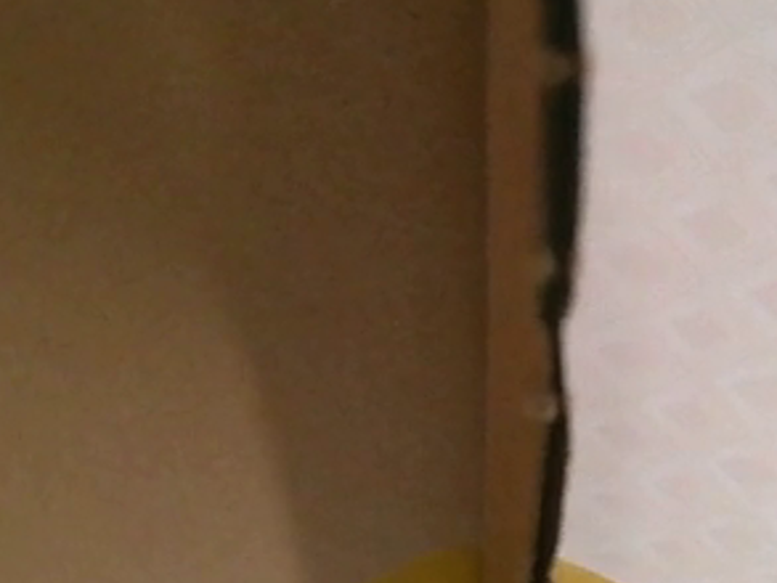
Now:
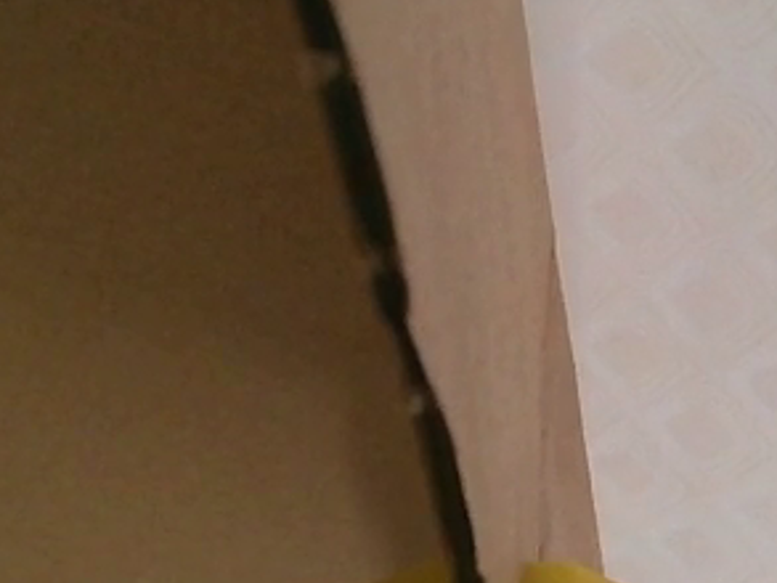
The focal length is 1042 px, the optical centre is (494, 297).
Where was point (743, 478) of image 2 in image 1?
[607, 118]
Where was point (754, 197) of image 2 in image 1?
out of view
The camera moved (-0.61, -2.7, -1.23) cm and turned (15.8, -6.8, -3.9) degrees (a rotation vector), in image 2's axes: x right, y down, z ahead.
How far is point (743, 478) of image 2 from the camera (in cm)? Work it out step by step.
In image 1: (607, 118)
Lens distortion: small
Without the rotation = (607, 118) rotated by (-15.8, 6.8, 3.9) degrees = (736, 419)
Disparity in y = 419 - 478 = -59 px
Pixels from centre = 419 - 297 = 122 px
Depth = (focal length * move down - pixels from centre * move ahead) / disparity = (1042 * (-2.7) - 122 * (-1.23)) / (-59) = (-2813.4 - (-150.06)) / (-59) = -2663.34 / (-59) = 45.1 cm
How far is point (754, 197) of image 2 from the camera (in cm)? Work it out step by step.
In image 1: out of view, so can't triangulate
Depth: about 39.2 cm
